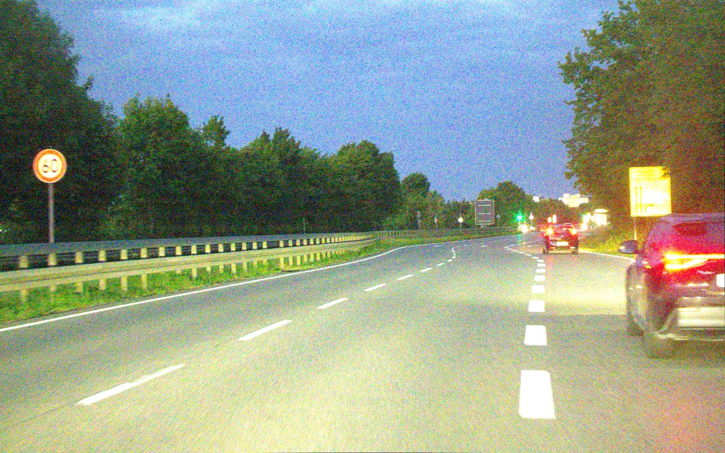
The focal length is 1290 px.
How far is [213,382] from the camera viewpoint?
12052 mm

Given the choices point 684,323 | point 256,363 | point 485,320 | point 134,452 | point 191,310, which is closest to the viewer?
point 134,452

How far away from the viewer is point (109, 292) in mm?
24664

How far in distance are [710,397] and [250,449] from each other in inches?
180

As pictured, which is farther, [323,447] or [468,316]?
[468,316]

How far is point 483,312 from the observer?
836 inches

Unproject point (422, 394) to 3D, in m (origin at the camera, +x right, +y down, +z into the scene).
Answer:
(0.55, 1.50, 11.30)

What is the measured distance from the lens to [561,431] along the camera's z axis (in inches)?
367

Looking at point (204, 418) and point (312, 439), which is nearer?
point (312, 439)

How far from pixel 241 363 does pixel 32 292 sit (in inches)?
369

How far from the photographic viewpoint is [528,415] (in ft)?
33.1

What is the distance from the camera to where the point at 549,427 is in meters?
9.56

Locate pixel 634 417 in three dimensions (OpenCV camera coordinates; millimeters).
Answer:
(2134, 1513, 10071)

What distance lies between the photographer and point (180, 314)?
20.8m

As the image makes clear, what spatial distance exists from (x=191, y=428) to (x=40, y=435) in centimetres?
107

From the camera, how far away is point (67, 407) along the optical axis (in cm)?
1049

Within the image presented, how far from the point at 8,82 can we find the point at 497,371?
148 feet

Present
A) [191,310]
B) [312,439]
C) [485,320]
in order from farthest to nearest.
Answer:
[191,310], [485,320], [312,439]

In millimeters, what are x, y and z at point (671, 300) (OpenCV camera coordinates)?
(3048, 764, 12651)

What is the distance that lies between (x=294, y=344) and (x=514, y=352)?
2.73 meters

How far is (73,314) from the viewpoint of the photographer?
67.8 feet

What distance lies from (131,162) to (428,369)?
59.8 m

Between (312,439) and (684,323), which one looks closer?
(312,439)
